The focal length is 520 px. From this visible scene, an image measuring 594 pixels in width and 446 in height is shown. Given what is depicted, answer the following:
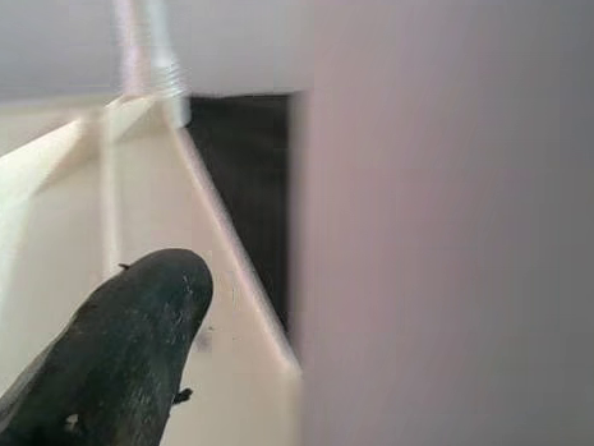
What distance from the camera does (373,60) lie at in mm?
62

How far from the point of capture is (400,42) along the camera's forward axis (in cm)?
6.0

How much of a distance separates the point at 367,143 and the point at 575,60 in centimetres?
3.8

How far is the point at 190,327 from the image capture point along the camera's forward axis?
84 mm

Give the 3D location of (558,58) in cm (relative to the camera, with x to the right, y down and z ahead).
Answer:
(3.8, -2.4, 7.4)

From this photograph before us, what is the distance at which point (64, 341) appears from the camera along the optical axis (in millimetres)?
68

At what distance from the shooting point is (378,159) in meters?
0.063

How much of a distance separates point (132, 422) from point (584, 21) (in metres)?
0.083

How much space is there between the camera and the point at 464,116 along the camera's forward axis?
0.201ft

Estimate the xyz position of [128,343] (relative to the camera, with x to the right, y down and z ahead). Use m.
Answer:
(-0.022, 0.016, 0.069)

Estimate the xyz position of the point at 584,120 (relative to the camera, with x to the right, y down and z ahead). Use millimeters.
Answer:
(45, -16, 79)

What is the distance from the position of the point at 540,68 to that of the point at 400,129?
0.028m

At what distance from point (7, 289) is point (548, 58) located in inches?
9.04

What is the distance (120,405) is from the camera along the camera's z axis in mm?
65

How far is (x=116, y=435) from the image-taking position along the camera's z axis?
0.209ft

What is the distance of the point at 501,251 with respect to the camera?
6.6cm
